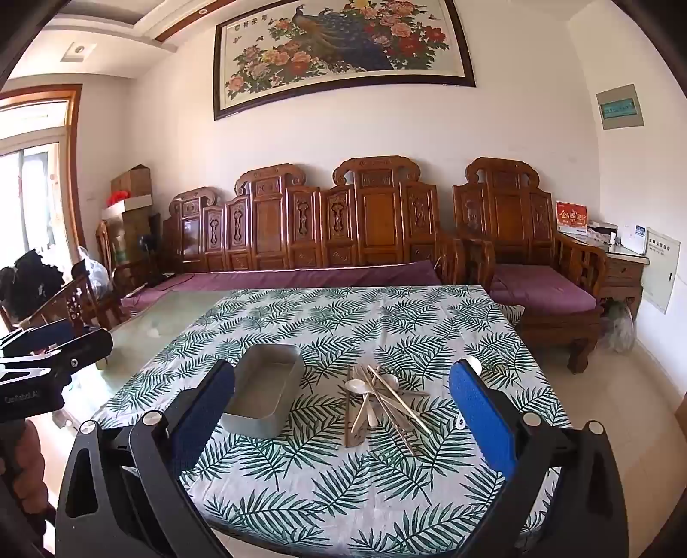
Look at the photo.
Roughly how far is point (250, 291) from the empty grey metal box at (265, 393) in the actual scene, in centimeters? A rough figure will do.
Around 61 cm.
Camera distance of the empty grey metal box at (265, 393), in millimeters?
Around 478 mm.
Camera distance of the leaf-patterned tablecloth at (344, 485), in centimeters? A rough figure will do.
Around 29 cm.
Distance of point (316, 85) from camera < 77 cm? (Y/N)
N.
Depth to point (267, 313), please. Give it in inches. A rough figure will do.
Around 32 in.
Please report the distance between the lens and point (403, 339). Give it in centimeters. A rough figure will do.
Around 62 cm.
